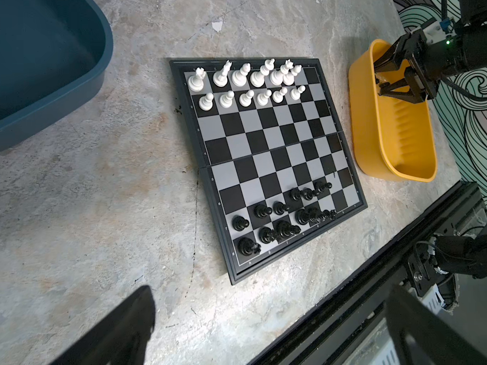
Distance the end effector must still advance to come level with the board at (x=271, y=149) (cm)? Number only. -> 23.3
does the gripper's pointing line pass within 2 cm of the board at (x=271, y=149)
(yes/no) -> No.
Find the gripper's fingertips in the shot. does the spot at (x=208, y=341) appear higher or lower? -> Lower.
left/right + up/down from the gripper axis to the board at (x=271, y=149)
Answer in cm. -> 0.6 right, 4.8 down
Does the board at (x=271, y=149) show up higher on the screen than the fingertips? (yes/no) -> Yes.
